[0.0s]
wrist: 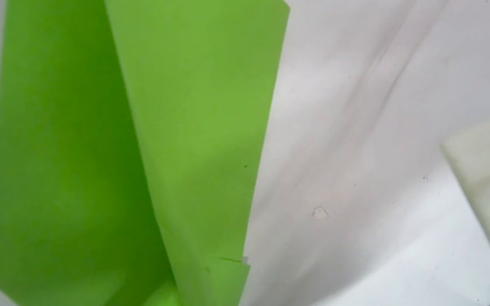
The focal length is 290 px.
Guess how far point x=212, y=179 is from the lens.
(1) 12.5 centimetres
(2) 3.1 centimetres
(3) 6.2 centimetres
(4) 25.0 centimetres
1

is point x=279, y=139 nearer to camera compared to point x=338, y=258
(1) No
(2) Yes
2

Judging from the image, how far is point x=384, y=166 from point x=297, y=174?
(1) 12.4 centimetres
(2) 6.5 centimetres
2

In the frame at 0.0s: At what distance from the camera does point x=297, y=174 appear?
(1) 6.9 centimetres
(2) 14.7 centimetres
2

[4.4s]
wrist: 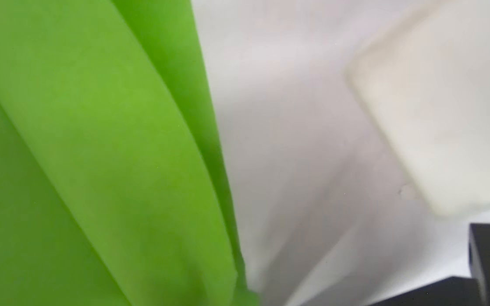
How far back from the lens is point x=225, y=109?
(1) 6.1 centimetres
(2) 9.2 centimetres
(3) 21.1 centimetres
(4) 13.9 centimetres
2

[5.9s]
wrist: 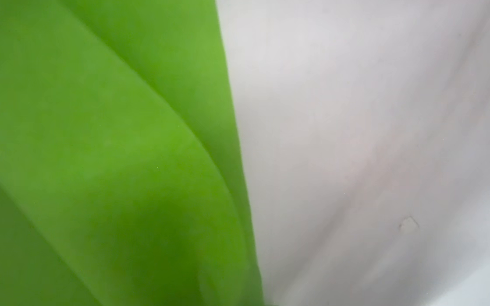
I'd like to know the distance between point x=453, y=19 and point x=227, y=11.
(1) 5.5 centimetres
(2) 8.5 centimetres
2

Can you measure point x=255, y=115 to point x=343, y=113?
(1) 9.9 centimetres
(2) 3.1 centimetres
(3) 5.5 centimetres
2

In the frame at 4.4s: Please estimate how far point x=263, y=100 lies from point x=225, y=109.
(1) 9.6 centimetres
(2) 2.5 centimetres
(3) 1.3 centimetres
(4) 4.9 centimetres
3

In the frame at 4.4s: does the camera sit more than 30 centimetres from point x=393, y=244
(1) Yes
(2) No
2

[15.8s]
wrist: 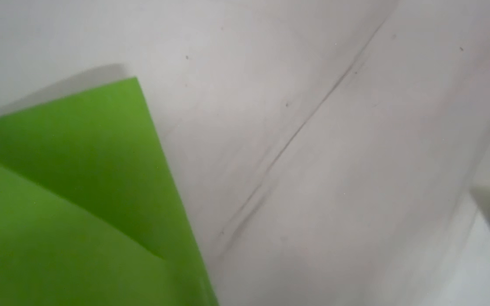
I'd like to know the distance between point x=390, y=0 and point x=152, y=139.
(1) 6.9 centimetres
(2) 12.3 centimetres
2

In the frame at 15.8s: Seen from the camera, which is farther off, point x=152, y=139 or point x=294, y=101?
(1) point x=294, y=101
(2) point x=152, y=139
1

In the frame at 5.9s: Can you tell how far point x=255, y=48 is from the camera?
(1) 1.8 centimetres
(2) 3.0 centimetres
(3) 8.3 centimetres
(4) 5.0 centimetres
3

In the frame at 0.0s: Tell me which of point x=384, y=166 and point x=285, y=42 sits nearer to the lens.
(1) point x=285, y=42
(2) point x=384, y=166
1

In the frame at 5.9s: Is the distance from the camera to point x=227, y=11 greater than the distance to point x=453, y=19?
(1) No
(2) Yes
1

